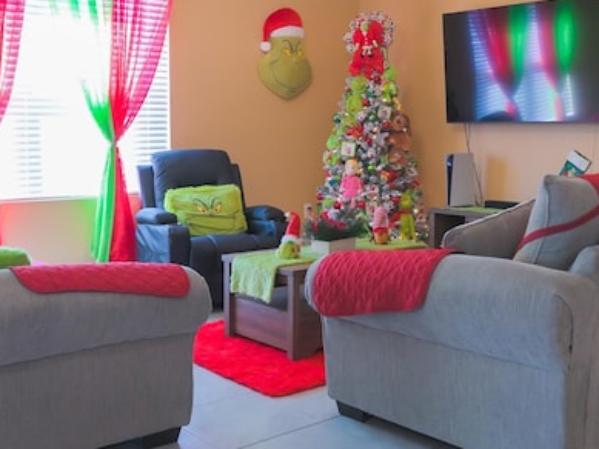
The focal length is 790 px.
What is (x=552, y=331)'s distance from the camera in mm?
2288

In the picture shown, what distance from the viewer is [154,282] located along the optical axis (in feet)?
8.76

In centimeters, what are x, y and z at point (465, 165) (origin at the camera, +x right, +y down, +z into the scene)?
(123, -44, 578)

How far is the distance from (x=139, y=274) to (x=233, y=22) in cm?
370

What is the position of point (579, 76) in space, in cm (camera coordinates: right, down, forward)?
(184, -97, 509)

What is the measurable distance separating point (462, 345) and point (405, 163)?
358cm

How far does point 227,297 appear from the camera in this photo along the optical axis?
14.1ft

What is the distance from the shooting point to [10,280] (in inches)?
96.0

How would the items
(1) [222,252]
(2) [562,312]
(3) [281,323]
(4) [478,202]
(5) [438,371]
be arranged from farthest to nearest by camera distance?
(4) [478,202]
(1) [222,252]
(3) [281,323]
(5) [438,371]
(2) [562,312]

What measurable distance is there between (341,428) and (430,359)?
1.79 ft

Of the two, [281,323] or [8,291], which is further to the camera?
[281,323]

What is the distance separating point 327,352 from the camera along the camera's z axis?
3.16 metres

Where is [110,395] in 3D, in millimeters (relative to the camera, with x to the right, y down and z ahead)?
(-633, 573, 2661)

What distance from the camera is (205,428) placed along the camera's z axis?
3.06 meters

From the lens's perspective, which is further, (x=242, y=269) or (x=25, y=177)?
(x=25, y=177)

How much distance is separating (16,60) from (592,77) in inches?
144

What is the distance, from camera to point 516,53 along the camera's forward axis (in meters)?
5.43

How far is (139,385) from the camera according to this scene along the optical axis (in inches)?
107

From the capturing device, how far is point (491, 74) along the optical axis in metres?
5.63

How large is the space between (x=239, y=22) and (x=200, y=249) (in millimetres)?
2045

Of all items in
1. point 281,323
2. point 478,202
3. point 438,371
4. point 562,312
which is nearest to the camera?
point 562,312

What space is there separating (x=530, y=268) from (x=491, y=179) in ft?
11.6

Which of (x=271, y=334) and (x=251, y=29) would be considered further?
(x=251, y=29)
